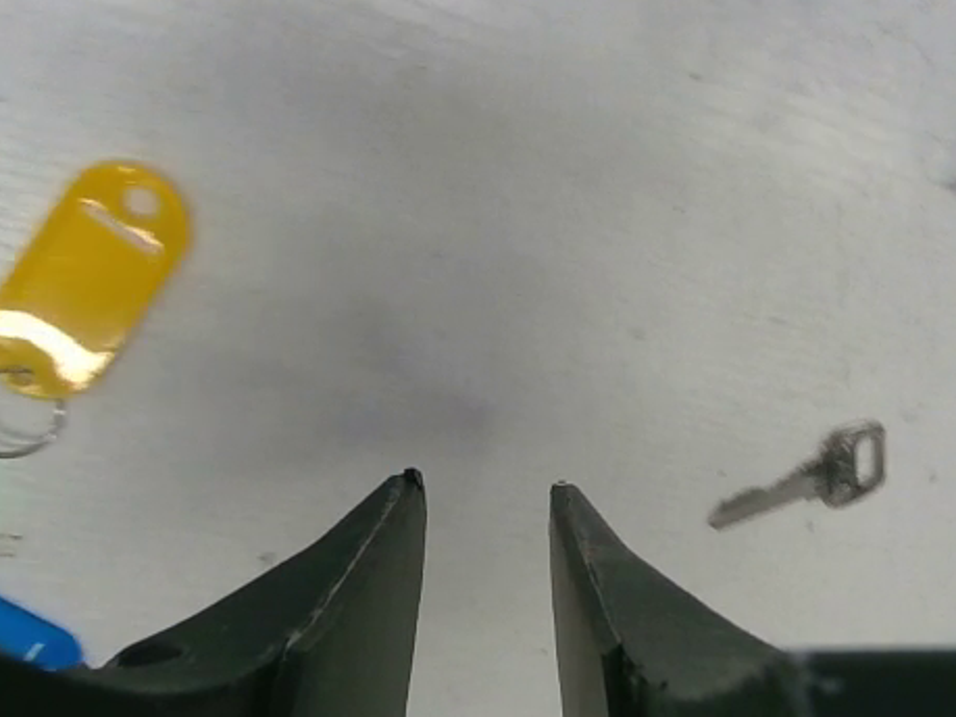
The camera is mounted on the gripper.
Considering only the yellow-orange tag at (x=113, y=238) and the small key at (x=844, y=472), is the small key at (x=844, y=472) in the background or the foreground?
the background
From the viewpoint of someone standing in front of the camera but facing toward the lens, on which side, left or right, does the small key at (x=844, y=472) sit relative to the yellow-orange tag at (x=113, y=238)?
left
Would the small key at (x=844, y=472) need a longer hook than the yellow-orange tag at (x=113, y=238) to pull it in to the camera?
yes
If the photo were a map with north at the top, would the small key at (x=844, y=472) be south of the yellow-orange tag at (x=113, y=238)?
yes
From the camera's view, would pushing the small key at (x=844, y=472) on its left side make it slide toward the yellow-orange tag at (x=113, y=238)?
no
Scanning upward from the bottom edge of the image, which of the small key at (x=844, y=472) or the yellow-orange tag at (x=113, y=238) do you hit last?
the yellow-orange tag
